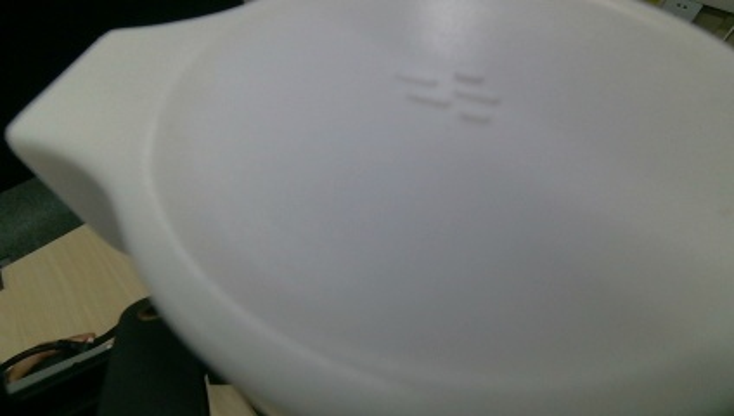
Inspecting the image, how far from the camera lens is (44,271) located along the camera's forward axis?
1.651 feet

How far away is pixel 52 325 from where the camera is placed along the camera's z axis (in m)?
0.461

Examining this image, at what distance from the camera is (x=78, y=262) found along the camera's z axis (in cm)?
51.5

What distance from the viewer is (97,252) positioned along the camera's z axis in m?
0.527

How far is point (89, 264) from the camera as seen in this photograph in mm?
515

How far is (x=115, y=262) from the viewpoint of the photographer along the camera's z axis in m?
0.519
